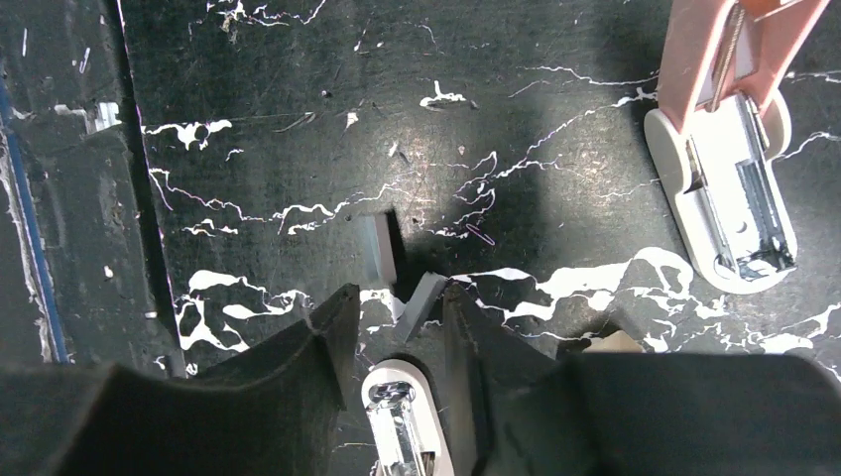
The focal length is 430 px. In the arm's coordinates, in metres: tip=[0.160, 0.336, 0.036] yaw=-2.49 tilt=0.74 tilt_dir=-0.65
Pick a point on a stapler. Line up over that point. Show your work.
Stapler: pixel (719, 119)
Going straight down, the gripper lands at: (413, 278)
Error right in the picture ≈ 0.092 m
Error up in the picture ≈ 0.055 m
Picture right, in the arm's axes = (cos(yaw), sin(yaw)) = (cos(-2.49), sin(-2.49)) = (-0.795, -0.606)
Picture up, in the arm's axes = (-sin(yaw), cos(yaw)) = (0.606, -0.795)
Move = error right × picture right + error up × picture up = 0.092 × (-0.795, -0.606) + 0.055 × (0.606, -0.795) = (-0.040, -0.099) m
Goal = tip + move = (0.160, 0.336) + (-0.040, -0.099) = (0.120, 0.237) m
Length of the move = √((-0.040)² + (-0.099)²) = 0.107 m
Lined up before the move (within 0.02 m)? 0.107 ≥ 0.02, so no
